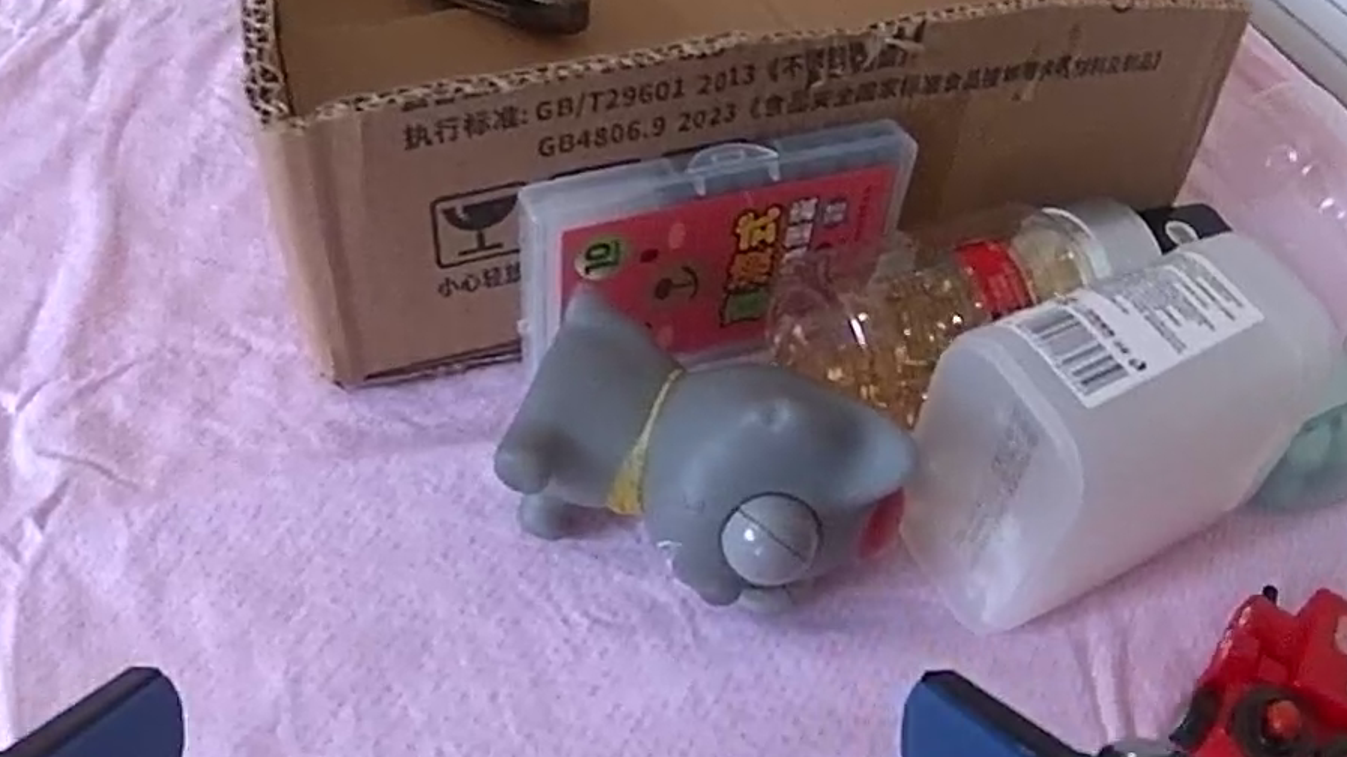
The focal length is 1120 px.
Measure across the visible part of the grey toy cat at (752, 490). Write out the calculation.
Actual size ≈ 7.1 cm
Endpoints: (526, 396), (884, 545)
Size in pixels = √((884 − 526)² + (545 − 396)²) = 388 px
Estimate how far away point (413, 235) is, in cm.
22.1
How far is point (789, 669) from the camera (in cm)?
21.0
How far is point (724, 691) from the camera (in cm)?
20.7
